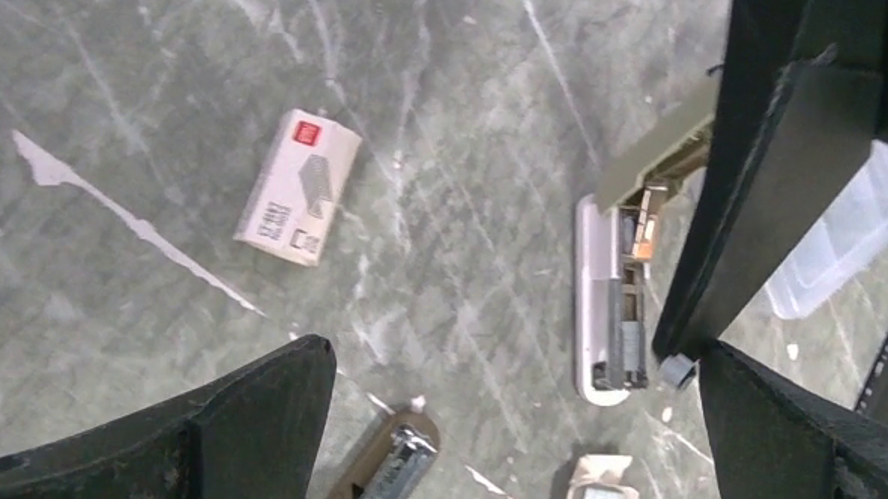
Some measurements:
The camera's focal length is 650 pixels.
Tell me the distance from the camera to the white cardboard staple box. Give it in centimetres. Leave out the unit. Answer: 24.2
What's the white cardboard staple box's width? Give it in centimetres. Leave out the unit. Answer: 3.0
What length does the white cardboard staple box have? Give it in centimetres. Leave out the unit. Answer: 5.6
